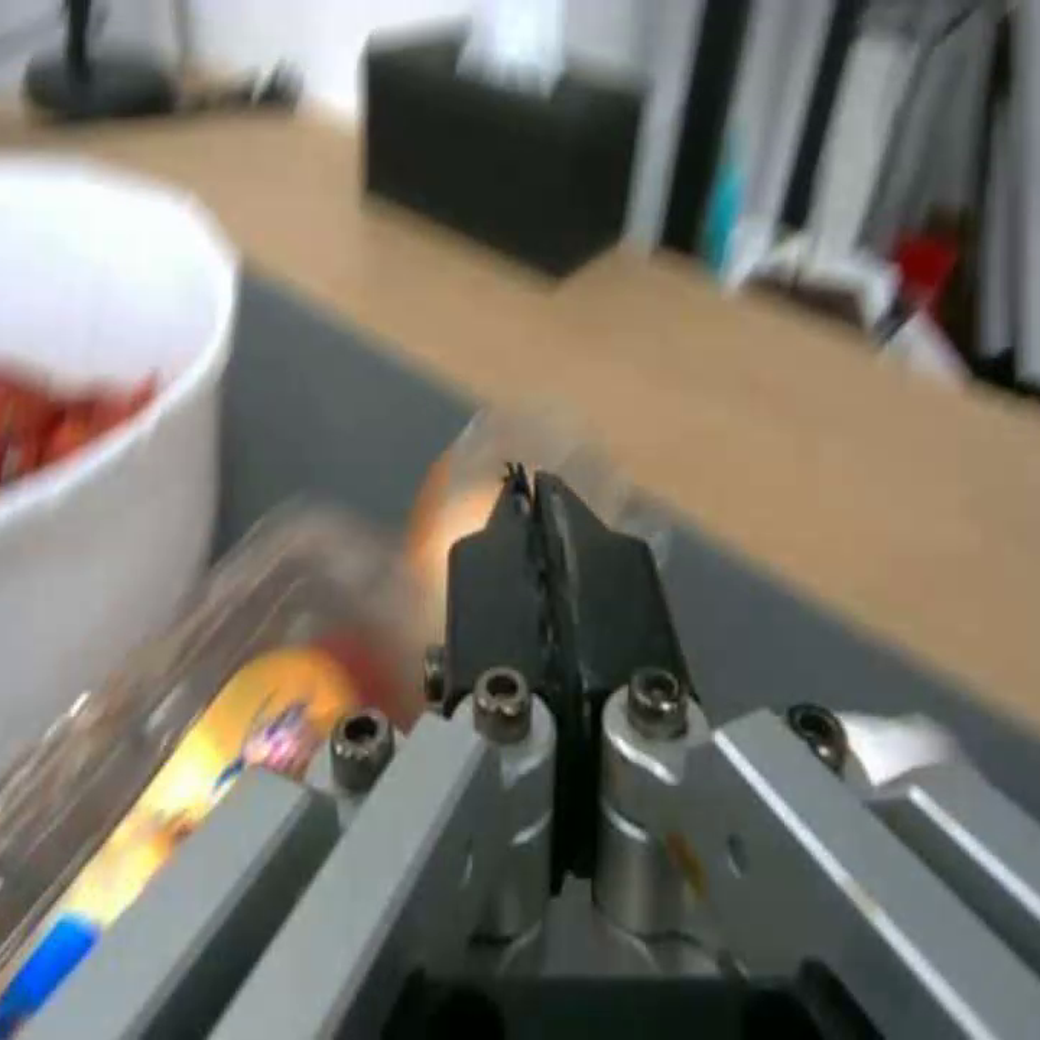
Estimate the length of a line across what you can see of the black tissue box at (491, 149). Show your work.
Physical size ≈ 22.8 cm
Opposite edges: (363, 114), (629, 188)
Apparent size = sqrt((629 - 363)^2 + (188 - 114)^2) = 276 px
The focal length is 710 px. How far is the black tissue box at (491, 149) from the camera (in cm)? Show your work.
Distance = focal length * physical size / apparent size = 710 * 22.8 / 276 = 58.7 cm
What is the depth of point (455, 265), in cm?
54.3
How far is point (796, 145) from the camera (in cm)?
110.7
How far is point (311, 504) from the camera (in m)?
0.34
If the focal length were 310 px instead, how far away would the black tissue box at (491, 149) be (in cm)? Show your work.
Distance = focal length * physical size / apparent size = 310 * 22.8 / 276 = 25.6 cm
